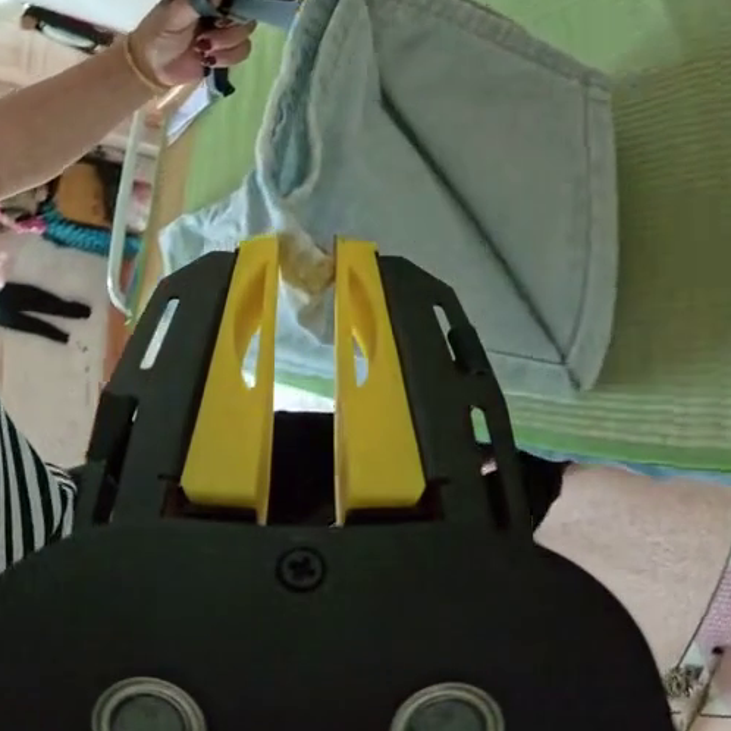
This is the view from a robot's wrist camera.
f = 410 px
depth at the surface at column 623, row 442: 0.263 metres
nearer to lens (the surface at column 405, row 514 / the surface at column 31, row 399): the surface at column 405, row 514
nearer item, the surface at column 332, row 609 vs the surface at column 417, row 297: the surface at column 332, row 609
